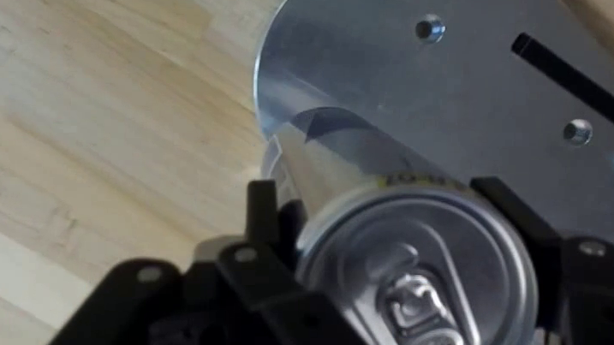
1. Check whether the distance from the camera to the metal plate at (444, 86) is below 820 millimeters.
yes
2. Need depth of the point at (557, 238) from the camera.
136 millimeters
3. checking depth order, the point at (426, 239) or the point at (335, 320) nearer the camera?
the point at (335, 320)
